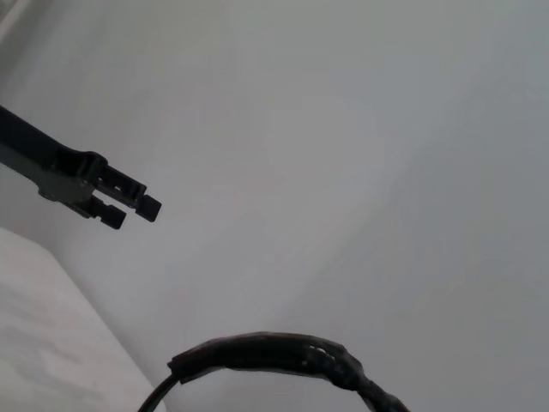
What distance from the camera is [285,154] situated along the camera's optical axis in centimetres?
64.0

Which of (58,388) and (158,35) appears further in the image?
(158,35)

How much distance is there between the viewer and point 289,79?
2.239ft

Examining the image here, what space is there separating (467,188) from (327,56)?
26.5cm

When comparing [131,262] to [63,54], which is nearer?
[131,262]

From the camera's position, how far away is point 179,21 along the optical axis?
0.87m

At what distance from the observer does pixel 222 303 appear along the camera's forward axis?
0.61 meters

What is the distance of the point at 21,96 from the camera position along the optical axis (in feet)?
3.59

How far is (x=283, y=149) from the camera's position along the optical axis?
0.64 m

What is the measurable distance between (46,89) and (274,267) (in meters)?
0.72

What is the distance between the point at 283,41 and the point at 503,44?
0.29m

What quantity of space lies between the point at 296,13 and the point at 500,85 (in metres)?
0.31

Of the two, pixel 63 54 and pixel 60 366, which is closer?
pixel 60 366

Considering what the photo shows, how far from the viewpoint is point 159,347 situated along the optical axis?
25.38 inches

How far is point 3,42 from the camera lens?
114.5 cm

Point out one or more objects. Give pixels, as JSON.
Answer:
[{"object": "handle", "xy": [275, 354]}]

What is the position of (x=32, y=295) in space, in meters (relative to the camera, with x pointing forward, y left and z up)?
(0.706, 0.334, -0.119)

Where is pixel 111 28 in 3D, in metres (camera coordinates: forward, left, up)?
(0.987, 0.317, 0.336)
